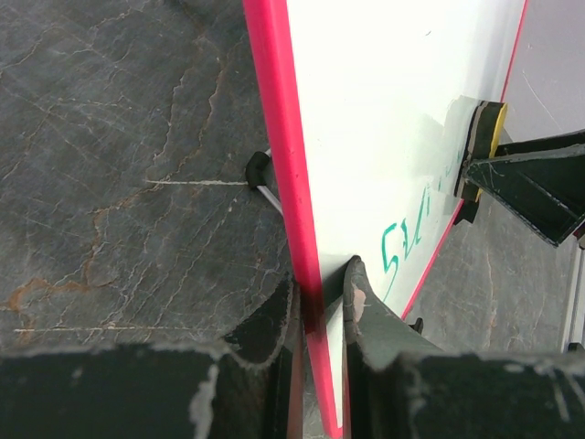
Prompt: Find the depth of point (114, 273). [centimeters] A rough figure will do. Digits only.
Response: 20

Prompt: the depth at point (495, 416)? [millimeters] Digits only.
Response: 29

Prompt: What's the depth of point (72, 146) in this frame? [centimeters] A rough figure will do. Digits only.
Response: 21

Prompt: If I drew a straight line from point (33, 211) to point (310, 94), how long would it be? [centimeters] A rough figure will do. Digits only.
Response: 16

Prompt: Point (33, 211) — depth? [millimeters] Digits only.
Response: 190

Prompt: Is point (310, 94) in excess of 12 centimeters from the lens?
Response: nope

